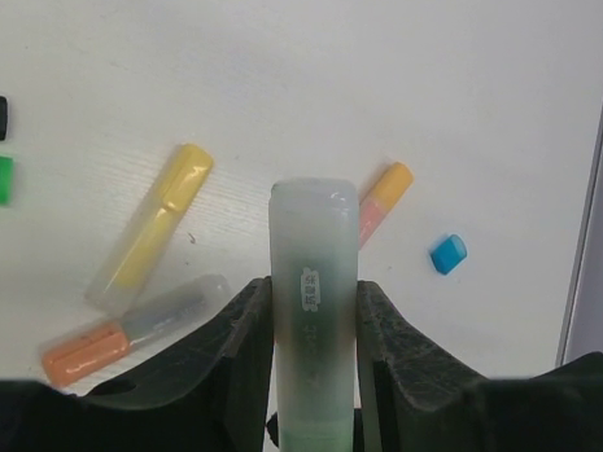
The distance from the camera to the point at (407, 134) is 0.44 m.
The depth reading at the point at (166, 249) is 0.34 m.
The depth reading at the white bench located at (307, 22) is 0.38 m.
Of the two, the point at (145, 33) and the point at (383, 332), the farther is the point at (145, 33).
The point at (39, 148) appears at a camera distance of 0.30 m.
